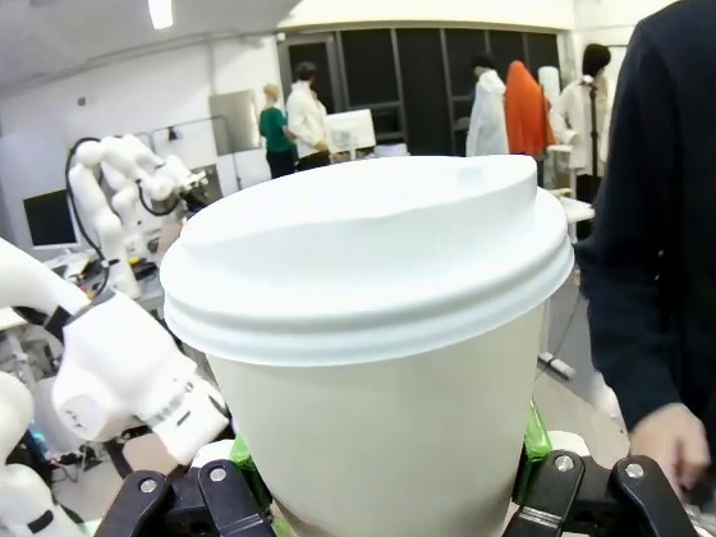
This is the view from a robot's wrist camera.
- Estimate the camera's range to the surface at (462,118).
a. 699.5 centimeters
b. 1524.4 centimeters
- a
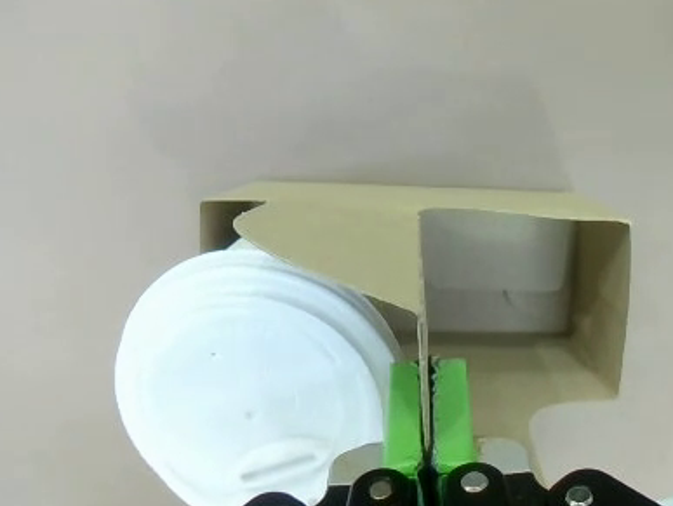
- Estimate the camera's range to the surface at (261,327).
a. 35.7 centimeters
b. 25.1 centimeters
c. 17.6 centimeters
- c
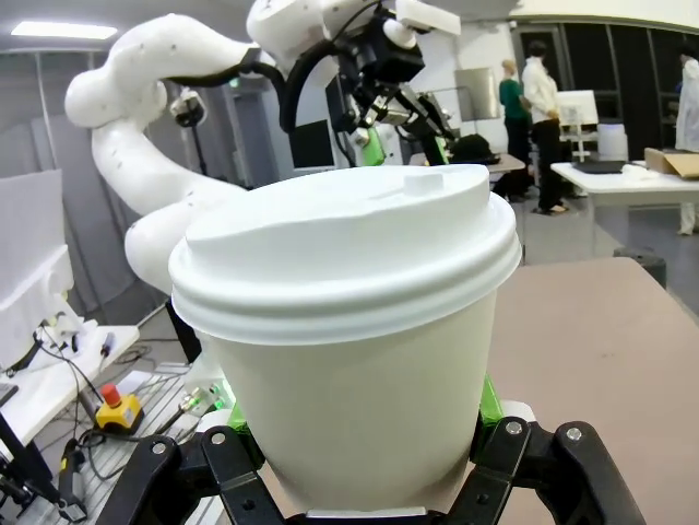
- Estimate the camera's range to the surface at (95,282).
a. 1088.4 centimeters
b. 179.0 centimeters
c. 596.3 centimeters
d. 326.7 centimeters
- d
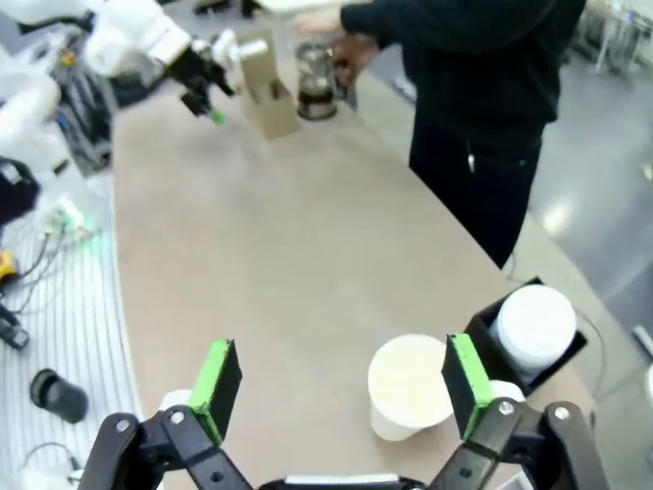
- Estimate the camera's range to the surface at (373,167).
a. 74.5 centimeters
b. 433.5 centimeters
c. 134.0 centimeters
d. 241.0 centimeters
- a
